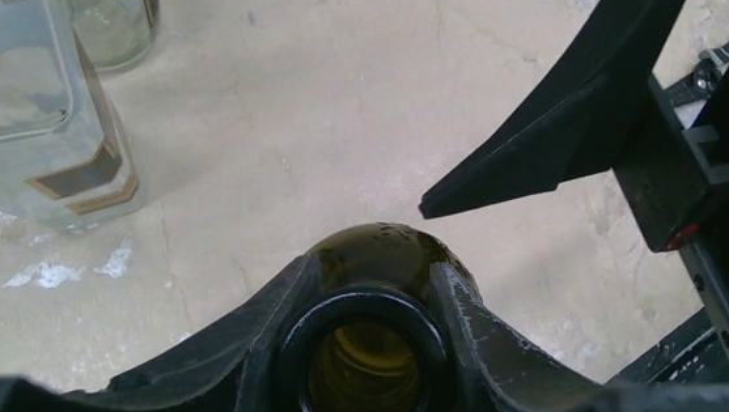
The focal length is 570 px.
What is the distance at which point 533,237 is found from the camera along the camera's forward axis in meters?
0.438

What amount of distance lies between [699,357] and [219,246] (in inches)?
15.48

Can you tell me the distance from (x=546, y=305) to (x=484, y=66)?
197mm

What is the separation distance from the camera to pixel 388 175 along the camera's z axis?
16.52 inches

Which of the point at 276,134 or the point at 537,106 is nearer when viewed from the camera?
the point at 537,106

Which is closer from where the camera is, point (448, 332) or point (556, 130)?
point (448, 332)

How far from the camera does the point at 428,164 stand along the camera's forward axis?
16.87 inches

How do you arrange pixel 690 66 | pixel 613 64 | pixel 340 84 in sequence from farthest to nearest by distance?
1. pixel 690 66
2. pixel 340 84
3. pixel 613 64

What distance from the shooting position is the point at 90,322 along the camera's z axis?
1.185 feet

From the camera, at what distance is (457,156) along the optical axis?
435mm

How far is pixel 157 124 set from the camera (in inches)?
15.27

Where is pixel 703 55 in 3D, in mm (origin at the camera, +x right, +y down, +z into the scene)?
(320, -142, 502)

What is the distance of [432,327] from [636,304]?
419 millimetres

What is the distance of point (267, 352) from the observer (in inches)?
3.35

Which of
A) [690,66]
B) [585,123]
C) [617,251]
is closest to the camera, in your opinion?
[585,123]

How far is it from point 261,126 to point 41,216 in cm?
15.1

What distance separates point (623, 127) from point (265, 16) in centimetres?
30.2

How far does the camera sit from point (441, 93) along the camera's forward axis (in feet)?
1.443

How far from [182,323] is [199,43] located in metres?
0.192

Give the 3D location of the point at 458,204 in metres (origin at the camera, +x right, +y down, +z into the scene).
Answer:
(0.036, -0.001, 0.215)

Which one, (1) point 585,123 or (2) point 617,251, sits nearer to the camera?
(1) point 585,123

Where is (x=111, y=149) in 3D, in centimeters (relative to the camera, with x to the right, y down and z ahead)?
(-11.3, -2.6, 25.9)

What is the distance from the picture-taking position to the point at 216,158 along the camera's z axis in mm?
393
